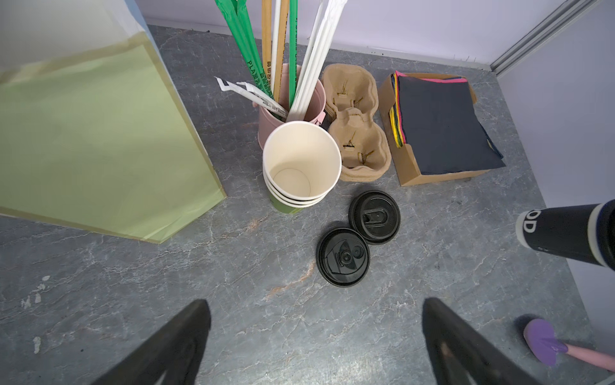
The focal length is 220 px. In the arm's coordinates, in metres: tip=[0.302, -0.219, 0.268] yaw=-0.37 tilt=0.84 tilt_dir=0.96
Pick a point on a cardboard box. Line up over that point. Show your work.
Cardboard box: pixel (411, 177)
Going straight down, the gripper lands at: (266, 284)
Offset right in the image ≈ 0.250 m
Offset up in the image ≈ 0.170 m
Image right, in the arm's axes = (cos(yaw), sin(yaw)) = (cos(-0.37), sin(-0.37)) = (0.932, -0.362)
Image up, in the arm's axes = (-sin(yaw), cos(yaw)) = (0.362, 0.932)
Move = offset right · image right + offset up · image up = 0.250 · (0.932, -0.362) + 0.170 · (0.362, 0.932) = (0.295, 0.068) m
New position = tip + move = (0.302, -0.219) + (0.295, 0.068) = (0.597, -0.151) m
Length of the move = √(0.295² + 0.068²) = 0.303 m
Lined up before moving (within 0.02 m)? 0.303 ≥ 0.02, so no
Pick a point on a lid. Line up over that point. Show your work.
Lid: pixel (342, 250)
Going straight down, the gripper lands at: (266, 284)
Offset right in the image ≈ 0.114 m
Offset up in the image ≈ 0.046 m
Image right, in the arm's axes = (cos(yaw), sin(yaw)) = (cos(-0.37), sin(-0.37)) = (0.932, -0.362)
Image up, in the arm's axes = (-sin(yaw), cos(yaw)) = (0.362, 0.932)
Move = offset right · image right + offset up · image up = 0.114 · (0.932, -0.362) + 0.046 · (0.362, 0.932) = (0.123, 0.002) m
New position = tip + move = (0.302, -0.219) + (0.123, 0.002) = (0.425, -0.217) m
Length of the move = √(0.123² + 0.002²) = 0.123 m
Lined up before moving (within 0.02 m)? 0.123 ≥ 0.02, so no
